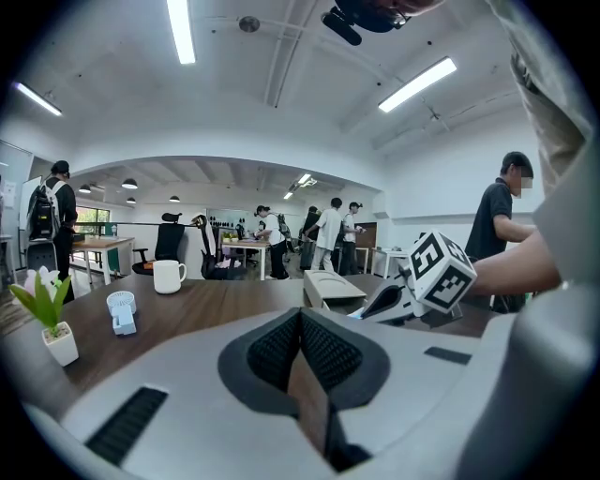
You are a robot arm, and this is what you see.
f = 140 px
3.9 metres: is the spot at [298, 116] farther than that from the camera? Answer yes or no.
No.
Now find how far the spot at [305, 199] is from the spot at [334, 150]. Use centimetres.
The distance is about 272.6 centimetres.
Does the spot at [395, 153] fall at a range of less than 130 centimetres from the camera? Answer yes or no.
No.
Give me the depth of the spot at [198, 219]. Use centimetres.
About 154.8 centimetres from the camera.
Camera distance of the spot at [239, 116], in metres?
Its depth is about 1.956 metres.
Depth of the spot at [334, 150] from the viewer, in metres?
Approximately 2.580 metres.
